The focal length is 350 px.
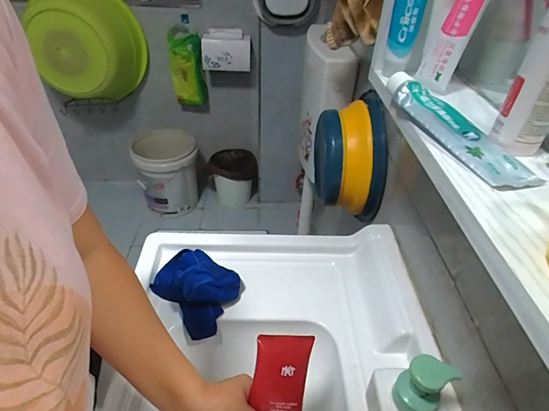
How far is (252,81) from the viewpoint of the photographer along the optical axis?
1.646m

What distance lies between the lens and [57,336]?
0.201 meters

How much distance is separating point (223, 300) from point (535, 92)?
0.479m

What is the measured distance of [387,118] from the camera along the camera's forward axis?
68.0 cm

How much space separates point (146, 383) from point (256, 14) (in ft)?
4.424

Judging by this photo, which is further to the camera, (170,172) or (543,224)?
(170,172)

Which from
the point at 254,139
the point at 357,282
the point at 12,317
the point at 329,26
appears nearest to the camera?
the point at 12,317

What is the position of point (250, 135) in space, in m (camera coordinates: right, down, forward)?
(-0.127, -0.364, 1.825)

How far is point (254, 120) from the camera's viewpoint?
1.757m

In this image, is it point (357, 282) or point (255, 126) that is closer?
point (357, 282)

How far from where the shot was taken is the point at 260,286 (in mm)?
642

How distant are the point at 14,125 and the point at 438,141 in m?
0.303

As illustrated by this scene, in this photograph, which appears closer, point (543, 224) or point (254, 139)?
point (543, 224)

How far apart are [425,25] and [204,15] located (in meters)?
1.349

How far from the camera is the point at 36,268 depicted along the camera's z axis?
194 mm

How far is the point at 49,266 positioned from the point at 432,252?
48.4 centimetres

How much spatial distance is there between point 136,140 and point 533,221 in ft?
5.799

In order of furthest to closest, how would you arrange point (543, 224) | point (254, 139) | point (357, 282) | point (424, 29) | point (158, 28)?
point (254, 139) → point (158, 28) → point (357, 282) → point (424, 29) → point (543, 224)

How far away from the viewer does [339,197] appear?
2.659 ft

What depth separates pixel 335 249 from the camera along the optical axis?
2.181 ft

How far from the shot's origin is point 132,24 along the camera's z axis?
1479mm

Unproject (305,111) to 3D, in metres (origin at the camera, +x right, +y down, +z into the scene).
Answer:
(0.098, -0.295, 1.099)

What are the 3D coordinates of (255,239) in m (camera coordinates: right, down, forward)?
(-0.036, 0.066, 0.670)
